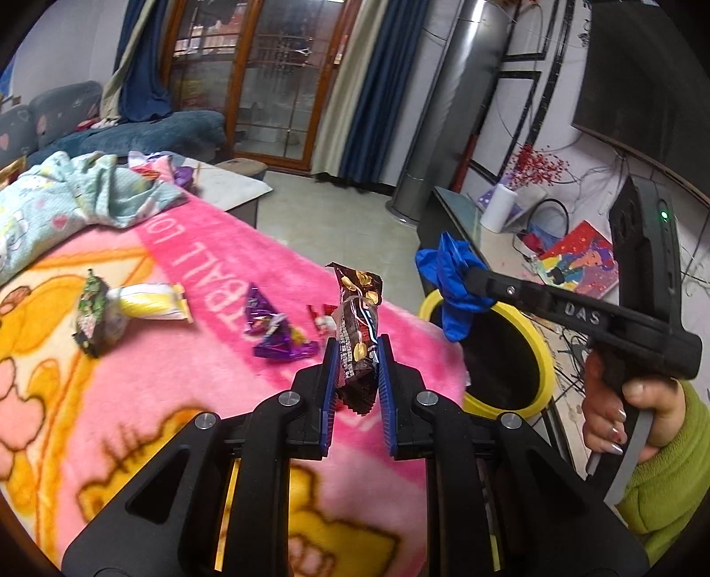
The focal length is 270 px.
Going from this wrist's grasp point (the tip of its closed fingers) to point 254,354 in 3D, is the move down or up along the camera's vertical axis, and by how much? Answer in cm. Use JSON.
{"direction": "down", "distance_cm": 2.5}

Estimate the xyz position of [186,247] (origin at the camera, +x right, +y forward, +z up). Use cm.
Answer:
(-22.2, 31.0, 4.6)

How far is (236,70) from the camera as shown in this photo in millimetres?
1627

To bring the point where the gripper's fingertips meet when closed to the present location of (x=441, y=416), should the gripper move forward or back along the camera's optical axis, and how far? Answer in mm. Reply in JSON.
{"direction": "back", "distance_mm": 60}

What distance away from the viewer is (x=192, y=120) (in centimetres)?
141.5

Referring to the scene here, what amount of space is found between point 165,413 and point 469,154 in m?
2.124

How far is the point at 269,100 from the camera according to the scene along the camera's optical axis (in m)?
1.920

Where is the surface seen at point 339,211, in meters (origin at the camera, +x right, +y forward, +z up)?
(-0.101, 1.800, 0.482)

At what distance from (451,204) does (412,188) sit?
2.361 feet

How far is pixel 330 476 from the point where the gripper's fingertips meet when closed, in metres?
0.113

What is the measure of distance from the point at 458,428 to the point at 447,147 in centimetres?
191.9

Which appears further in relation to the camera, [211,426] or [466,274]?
[466,274]

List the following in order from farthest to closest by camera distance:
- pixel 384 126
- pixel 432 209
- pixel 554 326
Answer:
pixel 384 126, pixel 432 209, pixel 554 326

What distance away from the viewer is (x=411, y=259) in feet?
5.096

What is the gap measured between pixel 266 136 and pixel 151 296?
2.431m

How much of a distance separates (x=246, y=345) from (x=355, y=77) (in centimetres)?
199.4

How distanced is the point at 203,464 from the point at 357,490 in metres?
0.157

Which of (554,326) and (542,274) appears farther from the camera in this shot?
(542,274)

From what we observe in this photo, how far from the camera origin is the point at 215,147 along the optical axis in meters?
1.894

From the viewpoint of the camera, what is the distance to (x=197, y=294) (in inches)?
10.21

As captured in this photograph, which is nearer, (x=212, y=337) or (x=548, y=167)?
(x=212, y=337)

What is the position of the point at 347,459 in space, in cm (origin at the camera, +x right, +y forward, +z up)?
(-0.6, 17.6, -13.4)

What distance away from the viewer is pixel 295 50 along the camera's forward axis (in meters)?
1.633

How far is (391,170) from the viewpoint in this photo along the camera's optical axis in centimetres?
211.2

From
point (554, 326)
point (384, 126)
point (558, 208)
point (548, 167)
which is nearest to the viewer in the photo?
point (554, 326)

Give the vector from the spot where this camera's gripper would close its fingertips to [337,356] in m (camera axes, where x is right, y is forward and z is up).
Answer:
(-0.007, -0.023, 0.005)

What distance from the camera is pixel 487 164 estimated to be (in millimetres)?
1539
